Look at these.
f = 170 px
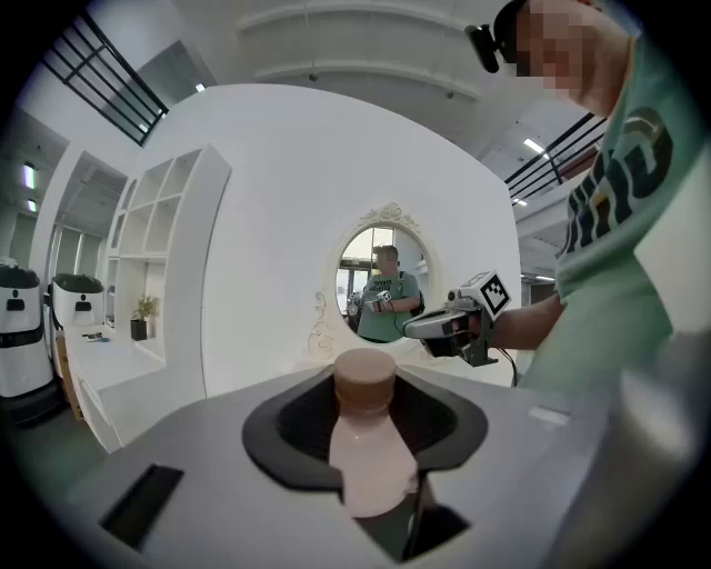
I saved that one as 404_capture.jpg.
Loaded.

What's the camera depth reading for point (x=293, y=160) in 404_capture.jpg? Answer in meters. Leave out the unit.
0.829
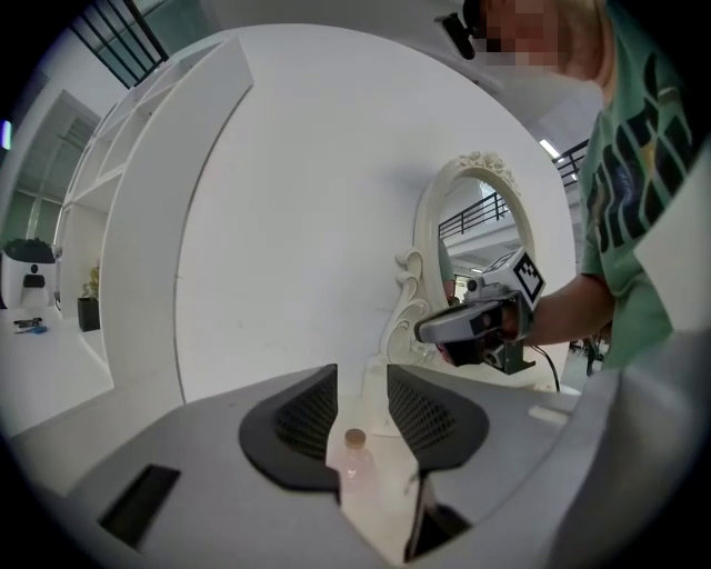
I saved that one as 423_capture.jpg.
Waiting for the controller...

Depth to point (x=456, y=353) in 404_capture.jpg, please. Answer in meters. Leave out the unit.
0.272
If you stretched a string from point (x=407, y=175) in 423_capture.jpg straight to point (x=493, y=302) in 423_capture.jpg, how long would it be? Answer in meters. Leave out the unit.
0.450
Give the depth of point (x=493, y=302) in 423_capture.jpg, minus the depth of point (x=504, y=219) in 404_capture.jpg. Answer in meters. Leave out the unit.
-0.662
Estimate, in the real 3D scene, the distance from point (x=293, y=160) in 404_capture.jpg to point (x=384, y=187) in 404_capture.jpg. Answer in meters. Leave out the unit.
0.566
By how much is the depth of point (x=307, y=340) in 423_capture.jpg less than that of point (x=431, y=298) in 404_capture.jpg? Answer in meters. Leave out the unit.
0.345
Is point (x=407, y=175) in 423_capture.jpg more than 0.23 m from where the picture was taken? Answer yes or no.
yes
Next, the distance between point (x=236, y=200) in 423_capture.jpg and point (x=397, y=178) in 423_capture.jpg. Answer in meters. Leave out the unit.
0.486
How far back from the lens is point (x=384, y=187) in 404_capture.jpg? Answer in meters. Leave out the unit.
0.820
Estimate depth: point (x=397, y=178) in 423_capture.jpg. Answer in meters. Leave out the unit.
0.445
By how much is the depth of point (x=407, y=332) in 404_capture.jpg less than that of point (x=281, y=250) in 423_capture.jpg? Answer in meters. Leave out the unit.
0.155
